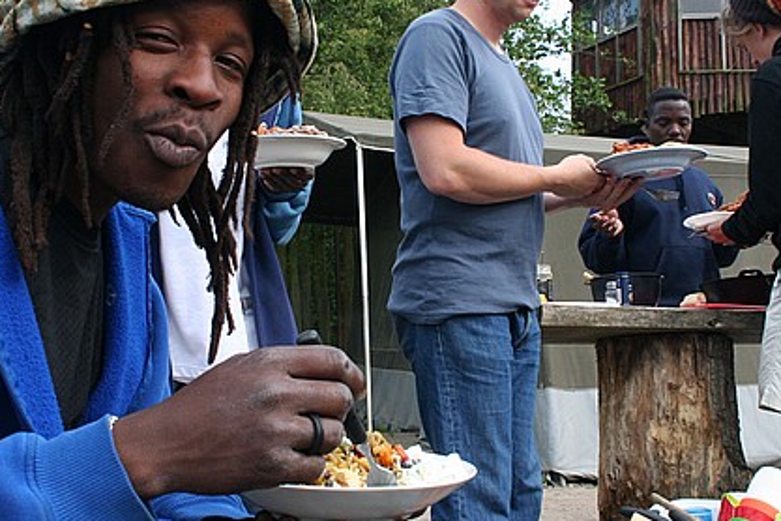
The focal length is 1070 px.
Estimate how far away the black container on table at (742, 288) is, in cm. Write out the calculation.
Edge pixels: (703, 286), (772, 289)
Real size ≈ 26.2 cm
Apparent size = √((772 − 703)² + (289 − 286)²) = 69 px
Distance = focal length × real size / apparent size = 1070 × 26.2 / 69 = 406.3 cm
